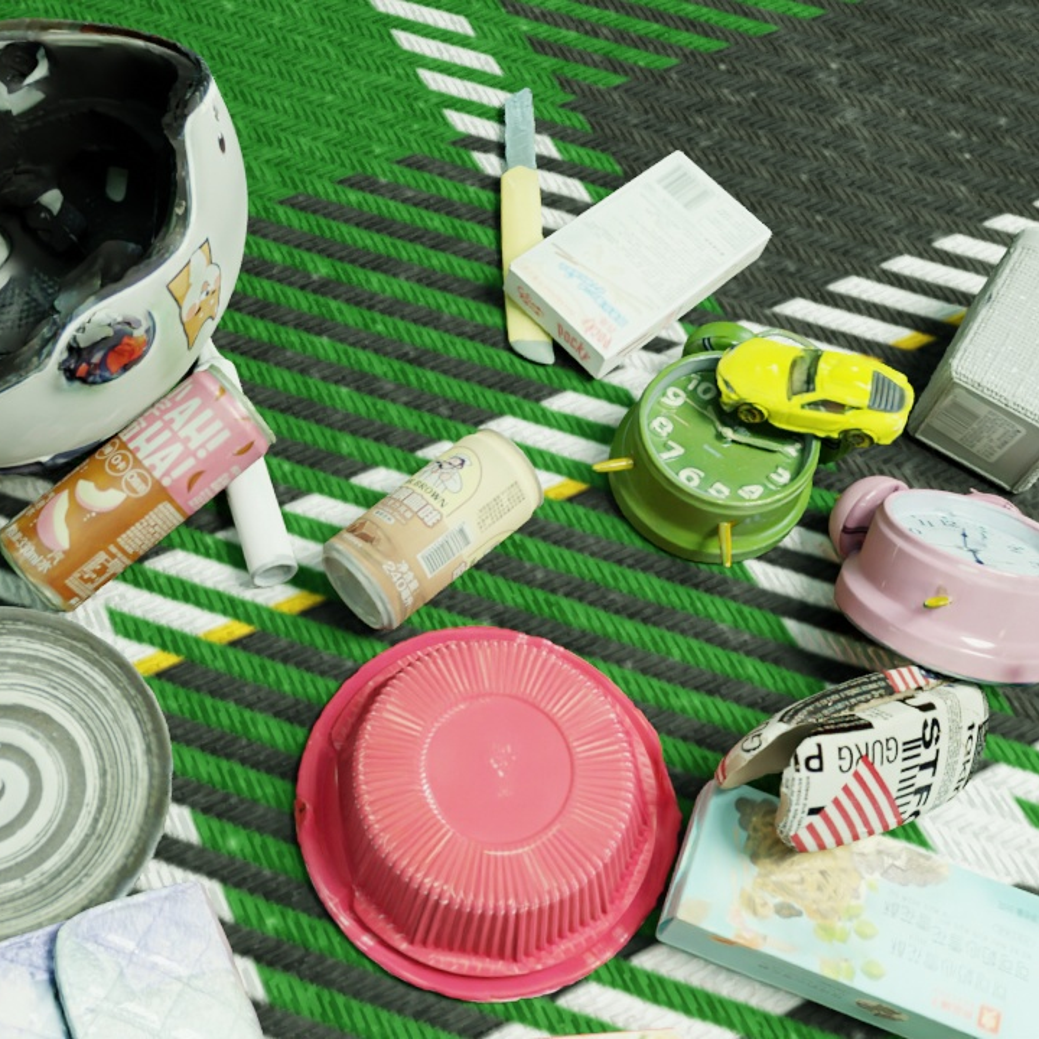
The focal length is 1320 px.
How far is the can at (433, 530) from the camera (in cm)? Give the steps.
Opposite edges: (340, 598), (525, 454)
True span parallel to the image plane ≈ 12.6 cm
Apparent span = √((525 − 340)² + (598 − 454)²) = 234 px
Depth = focal length × true span ÷ apparent span = 1320 × 12.6 ÷ 234 = 71.1 cm
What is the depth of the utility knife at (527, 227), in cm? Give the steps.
Opposite edges: (509, 96), (532, 361)
True span parallel to the image plane ≈ 17.0 cm
Apparent span = √((532 − 509)² + (361 − 96)²) = 266 px
Depth = focal length × true span ÷ apparent span = 1320 × 17.0 ÷ 266 = 84.4 cm
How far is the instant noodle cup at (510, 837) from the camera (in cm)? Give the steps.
Opposite edges: (294, 813), (679, 813)
True span parallel to the image plane ≈ 18.8 cm
Apparent span = 679 − 294 = 385 px
Depth = focal length × true span ÷ apparent span = 1320 × 18.8 ÷ 385 = 64.5 cm
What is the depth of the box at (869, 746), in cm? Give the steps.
Opposite edges: (724, 789), (964, 682)
True span parallel to the image plane ≈ 12.7 cm
Apparent span = √((964 − 724)² + (789 − 682)²) = 263 px
Depth = focal length × true span ÷ apparent span = 1320 × 12.7 ÷ 263 = 63.7 cm
